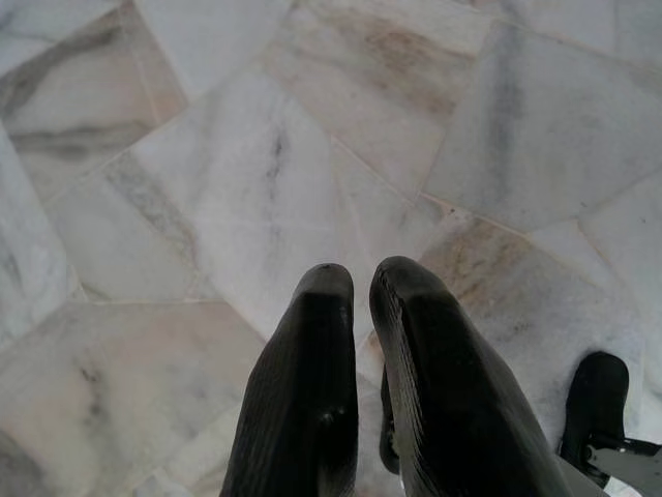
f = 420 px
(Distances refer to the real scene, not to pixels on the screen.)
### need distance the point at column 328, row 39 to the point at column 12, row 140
Approximately 0.654 m.

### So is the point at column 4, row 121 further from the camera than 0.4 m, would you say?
Yes.

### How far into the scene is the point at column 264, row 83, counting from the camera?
That's 0.750 m.

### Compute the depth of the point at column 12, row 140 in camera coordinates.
I'd estimate 0.830 m.

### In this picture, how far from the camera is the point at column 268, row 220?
Close to 0.724 m.

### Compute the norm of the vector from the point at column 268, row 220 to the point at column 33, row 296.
Looks like 0.458 m.

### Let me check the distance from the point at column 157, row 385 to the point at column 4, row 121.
~0.623 m

